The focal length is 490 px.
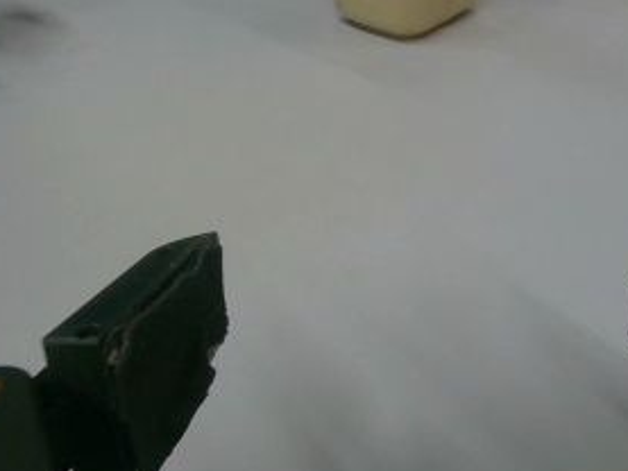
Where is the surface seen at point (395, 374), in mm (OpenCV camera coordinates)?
(26, 44, 153)

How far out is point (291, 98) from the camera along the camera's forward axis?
0.284 m

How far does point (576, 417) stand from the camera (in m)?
0.132

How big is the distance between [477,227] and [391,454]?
9.5cm

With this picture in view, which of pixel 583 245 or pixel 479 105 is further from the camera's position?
pixel 479 105

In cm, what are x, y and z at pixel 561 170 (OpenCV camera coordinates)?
(11.0, -2.9, 20.6)

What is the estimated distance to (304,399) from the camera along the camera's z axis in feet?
0.502

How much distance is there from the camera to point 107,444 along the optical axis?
0.069 metres

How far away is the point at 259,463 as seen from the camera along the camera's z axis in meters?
0.142

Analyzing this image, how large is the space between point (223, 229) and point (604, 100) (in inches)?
7.93

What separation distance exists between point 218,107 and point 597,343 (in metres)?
0.228

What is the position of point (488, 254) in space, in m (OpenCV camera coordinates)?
(0.066, 0.007, 0.180)

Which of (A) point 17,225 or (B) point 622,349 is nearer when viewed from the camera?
(B) point 622,349

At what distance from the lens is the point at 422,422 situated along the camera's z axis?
14.1 centimetres

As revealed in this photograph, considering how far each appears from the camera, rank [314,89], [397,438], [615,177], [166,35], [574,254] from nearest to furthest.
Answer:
[397,438]
[574,254]
[615,177]
[314,89]
[166,35]

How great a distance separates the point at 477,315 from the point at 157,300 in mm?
119

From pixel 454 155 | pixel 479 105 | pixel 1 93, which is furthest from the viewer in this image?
pixel 1 93

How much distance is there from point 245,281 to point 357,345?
0.172 ft

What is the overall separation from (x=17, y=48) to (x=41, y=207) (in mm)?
214

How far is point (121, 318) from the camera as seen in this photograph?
0.069 meters

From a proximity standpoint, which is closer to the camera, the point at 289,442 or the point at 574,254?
the point at 289,442

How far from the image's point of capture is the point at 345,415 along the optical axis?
0.147 m

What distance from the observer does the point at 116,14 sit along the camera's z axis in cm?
41.9
